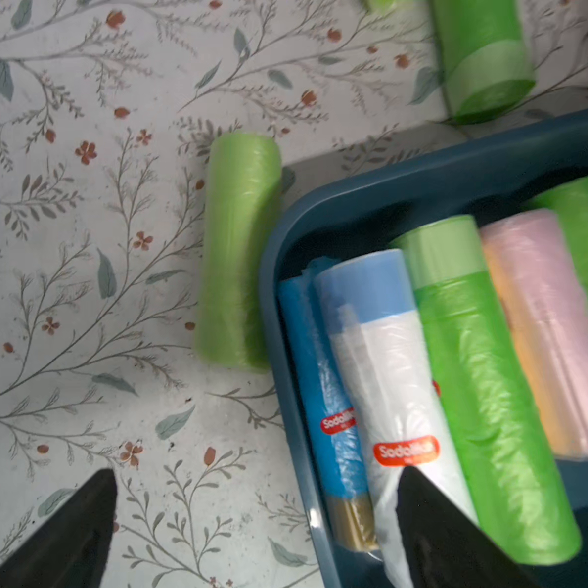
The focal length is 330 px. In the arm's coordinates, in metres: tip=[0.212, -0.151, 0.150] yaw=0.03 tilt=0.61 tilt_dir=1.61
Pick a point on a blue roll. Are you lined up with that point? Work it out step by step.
Blue roll: at (329, 411)
Spot straight below the gripper: (256, 403)
Error right in the picture ≈ 0.040 m
Error up in the picture ≈ 0.003 m
Picture right, in the arm's axes = (cos(yaw), sin(yaw)) = (cos(0.03), sin(0.03)) = (1.000, 0.030)
Picture up, in the arm's axes = (-sin(yaw), cos(yaw)) = (-0.030, 1.000)
Move = error right × picture right + error up × picture up = 0.040 × (1.000, 0.030) + 0.003 × (-0.030, 1.000) = (0.040, 0.004) m
Target = tip + move = (0.212, -0.151) + (0.040, 0.004) = (0.252, -0.147) m
Length of the move = √(0.040² + 0.004²) = 0.040 m
Lined up (within 0.02 m)? 0.040 ≥ 0.02, so no
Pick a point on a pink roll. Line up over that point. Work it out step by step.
Pink roll: at (563, 359)
Spot straight below the gripper: (256, 403)
Error right in the picture ≈ 0.165 m
Error up in the picture ≈ 0.029 m
Picture right, in the arm's axes = (cos(yaw), sin(yaw)) = (cos(0.03), sin(0.03)) = (1.000, 0.030)
Picture up, in the arm's axes = (-sin(yaw), cos(yaw)) = (-0.030, 1.000)
Move = error right × picture right + error up × picture up = 0.165 × (1.000, 0.030) + 0.029 × (-0.030, 1.000) = (0.164, 0.034) m
Target = tip + move = (0.212, -0.151) + (0.164, 0.034) = (0.376, -0.117) m
Length of the move = √(0.164² + 0.034²) = 0.167 m
Already lined up (within 0.02 m)? 0.167 ≥ 0.02, so no
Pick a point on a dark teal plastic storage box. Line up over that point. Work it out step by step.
Dark teal plastic storage box: at (477, 178)
Spot straight below the gripper: (256, 403)
Error right in the picture ≈ 0.132 m
Error up in the picture ≈ 0.129 m
Picture right, in the arm's axes = (cos(yaw), sin(yaw)) = (cos(0.03), sin(0.03)) = (1.000, 0.030)
Picture up, in the arm's axes = (-sin(yaw), cos(yaw)) = (-0.030, 1.000)
Move = error right × picture right + error up × picture up = 0.132 × (1.000, 0.030) + 0.129 × (-0.030, 1.000) = (0.128, 0.133) m
Target = tip + move = (0.212, -0.151) + (0.128, 0.133) = (0.340, -0.018) m
Length of the move = √(0.128² + 0.133²) = 0.185 m
Already lined up (within 0.02 m)? 0.185 ≥ 0.02, so no
